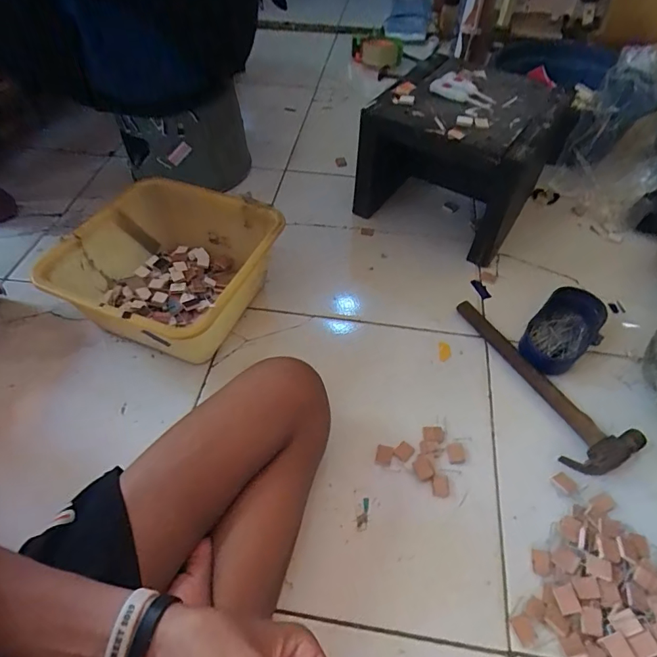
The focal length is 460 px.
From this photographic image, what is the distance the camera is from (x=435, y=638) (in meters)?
0.457

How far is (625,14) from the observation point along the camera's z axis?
3.587ft

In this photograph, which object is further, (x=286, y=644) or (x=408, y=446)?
(x=408, y=446)

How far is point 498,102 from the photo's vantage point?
28.63 inches

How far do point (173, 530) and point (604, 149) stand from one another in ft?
3.089

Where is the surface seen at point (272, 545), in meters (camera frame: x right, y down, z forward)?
(-0.056, 0.216, 0.453)

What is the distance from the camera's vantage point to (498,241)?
767mm

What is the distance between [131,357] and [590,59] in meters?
1.310

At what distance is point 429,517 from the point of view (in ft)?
1.738

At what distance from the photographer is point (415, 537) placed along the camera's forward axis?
518mm

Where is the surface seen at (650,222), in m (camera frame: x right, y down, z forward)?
(0.570, -0.188, 0.806)

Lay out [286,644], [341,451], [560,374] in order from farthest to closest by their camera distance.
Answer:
[560,374] → [341,451] → [286,644]

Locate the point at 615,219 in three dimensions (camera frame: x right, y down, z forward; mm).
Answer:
(532, -203, 843)

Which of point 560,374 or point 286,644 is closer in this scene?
point 286,644

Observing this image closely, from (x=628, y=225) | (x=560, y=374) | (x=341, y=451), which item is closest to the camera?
(x=341, y=451)

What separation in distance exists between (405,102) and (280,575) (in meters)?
0.707

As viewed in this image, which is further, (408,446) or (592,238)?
(592,238)

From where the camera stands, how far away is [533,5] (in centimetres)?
106.5

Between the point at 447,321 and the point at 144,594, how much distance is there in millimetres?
534

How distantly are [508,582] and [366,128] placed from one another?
0.692 m

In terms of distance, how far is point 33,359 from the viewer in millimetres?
673

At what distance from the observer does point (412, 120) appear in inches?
27.91

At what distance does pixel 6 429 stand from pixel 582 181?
1.025 metres
